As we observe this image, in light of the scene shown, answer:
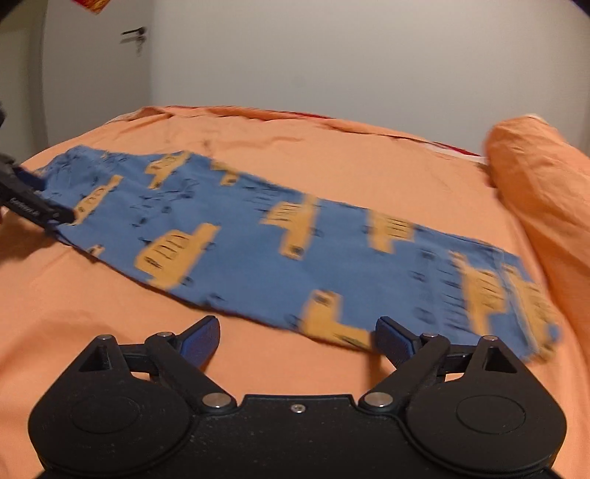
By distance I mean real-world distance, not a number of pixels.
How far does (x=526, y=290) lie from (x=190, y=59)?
1.843m

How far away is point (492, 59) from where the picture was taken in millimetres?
1055

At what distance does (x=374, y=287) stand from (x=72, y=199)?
0.334m

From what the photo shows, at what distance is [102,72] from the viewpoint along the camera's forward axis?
1.111 meters

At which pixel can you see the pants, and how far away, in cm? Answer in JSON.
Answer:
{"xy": [277, 243], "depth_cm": 21.3}

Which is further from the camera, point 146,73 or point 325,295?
point 146,73

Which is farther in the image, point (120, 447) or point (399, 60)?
point (399, 60)

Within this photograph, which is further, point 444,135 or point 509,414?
point 444,135

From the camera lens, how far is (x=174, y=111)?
2.061ft

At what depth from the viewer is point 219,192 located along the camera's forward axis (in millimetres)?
268

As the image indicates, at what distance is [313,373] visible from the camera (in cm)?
13.5

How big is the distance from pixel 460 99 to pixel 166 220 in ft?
5.730

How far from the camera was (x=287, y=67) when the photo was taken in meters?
1.302

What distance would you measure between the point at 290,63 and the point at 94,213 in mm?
1480

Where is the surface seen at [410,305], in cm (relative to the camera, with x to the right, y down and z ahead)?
(7.7, 3.7, 17.9)

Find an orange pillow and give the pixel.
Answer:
(542,192)

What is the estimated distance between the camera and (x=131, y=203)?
24.0cm

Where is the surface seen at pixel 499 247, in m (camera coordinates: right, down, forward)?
(0.229, -0.005, 0.258)

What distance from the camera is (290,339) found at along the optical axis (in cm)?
15.0
